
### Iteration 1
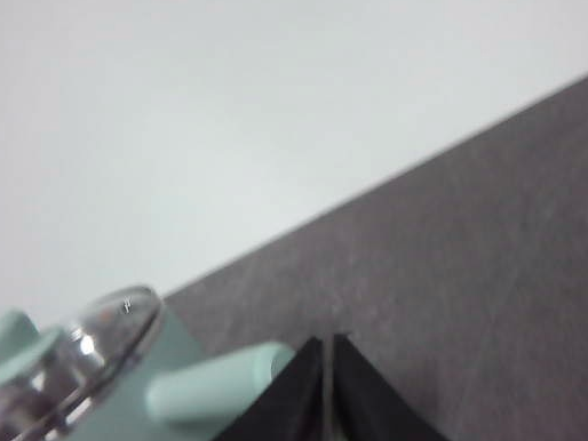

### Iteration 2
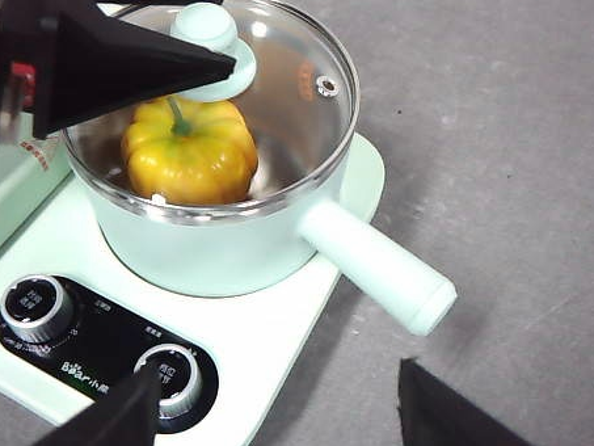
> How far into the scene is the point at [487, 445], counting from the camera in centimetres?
8.5 centimeters.
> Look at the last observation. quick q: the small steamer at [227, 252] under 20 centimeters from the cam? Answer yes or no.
No.
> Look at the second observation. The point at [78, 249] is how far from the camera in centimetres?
35.6 centimeters.
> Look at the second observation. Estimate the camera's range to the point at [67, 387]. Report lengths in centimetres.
30.8 centimeters.
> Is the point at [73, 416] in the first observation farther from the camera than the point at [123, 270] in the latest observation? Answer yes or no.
No.
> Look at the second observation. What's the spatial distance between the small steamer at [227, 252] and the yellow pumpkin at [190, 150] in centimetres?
7.4 centimeters.
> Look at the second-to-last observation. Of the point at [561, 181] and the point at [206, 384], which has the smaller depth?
The point at [206, 384].
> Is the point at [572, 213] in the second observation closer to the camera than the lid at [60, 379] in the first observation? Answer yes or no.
No.
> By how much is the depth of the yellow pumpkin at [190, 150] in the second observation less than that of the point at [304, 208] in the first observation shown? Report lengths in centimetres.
43.4 centimeters.
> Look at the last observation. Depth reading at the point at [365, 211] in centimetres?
38.7 centimeters.
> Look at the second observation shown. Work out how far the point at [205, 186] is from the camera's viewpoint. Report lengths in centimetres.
34.0 centimeters.
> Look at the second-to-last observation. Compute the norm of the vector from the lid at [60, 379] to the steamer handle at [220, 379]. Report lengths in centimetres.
10.5 centimeters.
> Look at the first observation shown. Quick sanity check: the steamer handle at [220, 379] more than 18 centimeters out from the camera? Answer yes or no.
Yes.
